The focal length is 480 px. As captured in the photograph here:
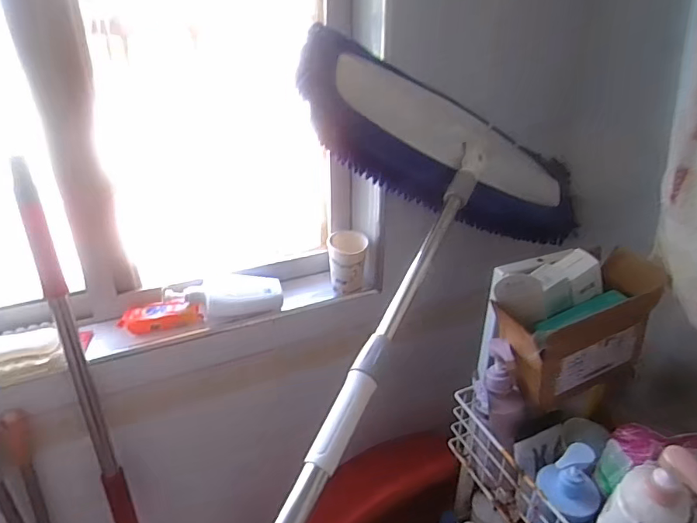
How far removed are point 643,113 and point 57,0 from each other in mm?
722

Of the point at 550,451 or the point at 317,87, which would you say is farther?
the point at 550,451

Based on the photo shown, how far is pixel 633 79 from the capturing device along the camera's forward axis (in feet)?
2.024

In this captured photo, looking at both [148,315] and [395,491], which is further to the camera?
[395,491]

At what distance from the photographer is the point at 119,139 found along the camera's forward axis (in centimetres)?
78.6

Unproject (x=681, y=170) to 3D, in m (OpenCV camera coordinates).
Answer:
(0.375, -0.103, 0.536)

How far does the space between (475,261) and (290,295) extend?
13.32 inches

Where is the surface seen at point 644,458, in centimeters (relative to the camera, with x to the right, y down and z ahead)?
(36.4, 24.3, 58.6)

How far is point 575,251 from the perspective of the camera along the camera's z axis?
0.649 m

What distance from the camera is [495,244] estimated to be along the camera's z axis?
84.9 centimetres

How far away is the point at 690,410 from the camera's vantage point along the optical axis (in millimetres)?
700

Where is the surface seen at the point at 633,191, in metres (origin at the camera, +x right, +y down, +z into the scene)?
(0.375, -0.092, 0.626)

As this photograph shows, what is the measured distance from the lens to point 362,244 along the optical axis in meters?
0.814

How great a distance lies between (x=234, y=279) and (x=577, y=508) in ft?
1.937

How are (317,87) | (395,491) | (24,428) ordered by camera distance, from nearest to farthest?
(317,87) < (24,428) < (395,491)

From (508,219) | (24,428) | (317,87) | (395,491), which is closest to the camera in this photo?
(317,87)

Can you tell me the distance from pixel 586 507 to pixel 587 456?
7.7cm

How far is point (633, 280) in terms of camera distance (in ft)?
2.139

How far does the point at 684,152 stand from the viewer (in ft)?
1.740

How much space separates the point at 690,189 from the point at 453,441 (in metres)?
0.486

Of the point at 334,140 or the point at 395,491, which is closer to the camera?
the point at 334,140

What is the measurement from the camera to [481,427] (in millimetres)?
682

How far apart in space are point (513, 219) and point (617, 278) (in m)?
0.199
